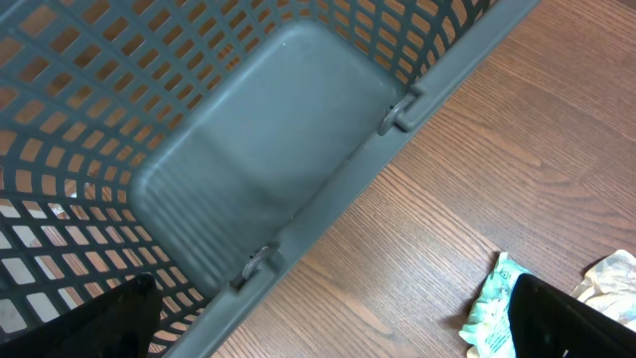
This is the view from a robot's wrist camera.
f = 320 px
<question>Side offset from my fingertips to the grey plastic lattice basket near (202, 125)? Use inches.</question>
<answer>6.4 in left</answer>
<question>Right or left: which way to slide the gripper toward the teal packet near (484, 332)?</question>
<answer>right</answer>
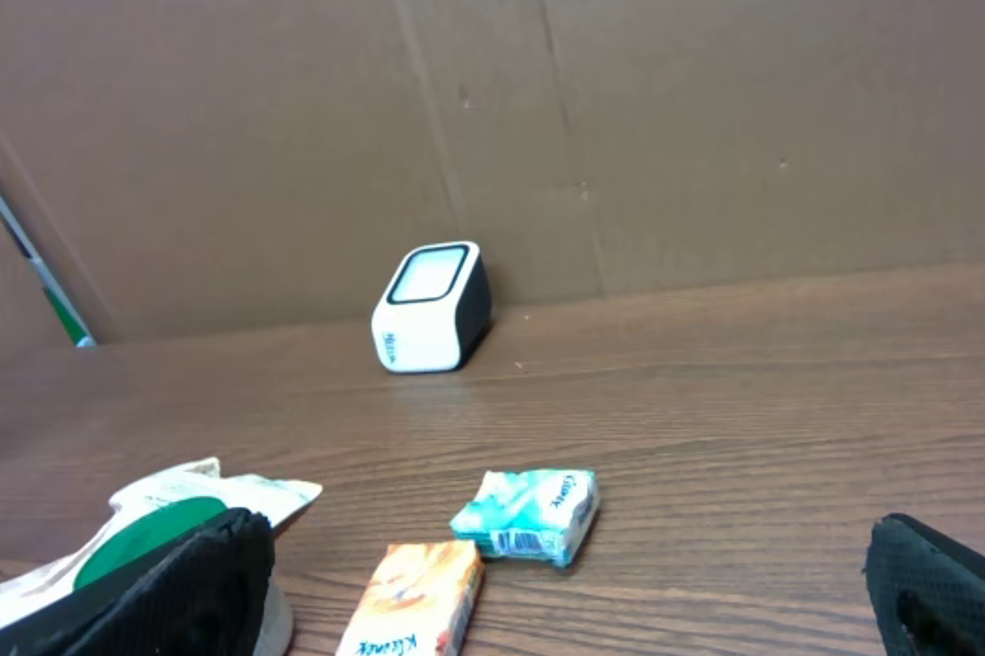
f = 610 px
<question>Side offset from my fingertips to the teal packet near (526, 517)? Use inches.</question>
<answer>1.2 in left</answer>
